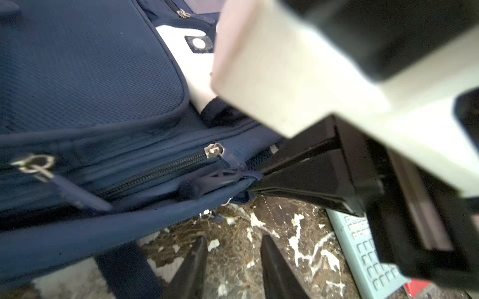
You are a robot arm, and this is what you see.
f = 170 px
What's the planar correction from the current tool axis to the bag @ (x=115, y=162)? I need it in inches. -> left: 2.5 inches, then up: 1.6 inches
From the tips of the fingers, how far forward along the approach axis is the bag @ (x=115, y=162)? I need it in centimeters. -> 2.0 centimeters
